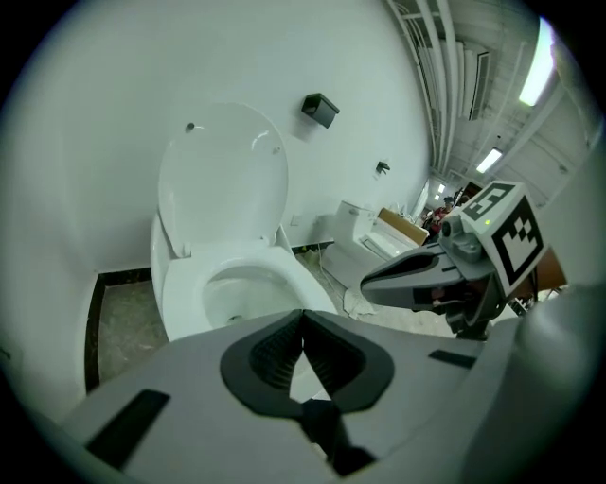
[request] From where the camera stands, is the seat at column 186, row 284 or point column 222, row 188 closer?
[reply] The seat at column 186, row 284.
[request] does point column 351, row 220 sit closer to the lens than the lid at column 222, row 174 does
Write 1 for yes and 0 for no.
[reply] 0
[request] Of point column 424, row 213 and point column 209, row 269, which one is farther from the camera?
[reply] Point column 424, row 213.
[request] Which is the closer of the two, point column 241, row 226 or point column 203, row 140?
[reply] Point column 203, row 140.
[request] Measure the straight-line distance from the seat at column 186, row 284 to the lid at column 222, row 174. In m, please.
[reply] 0.284 m.
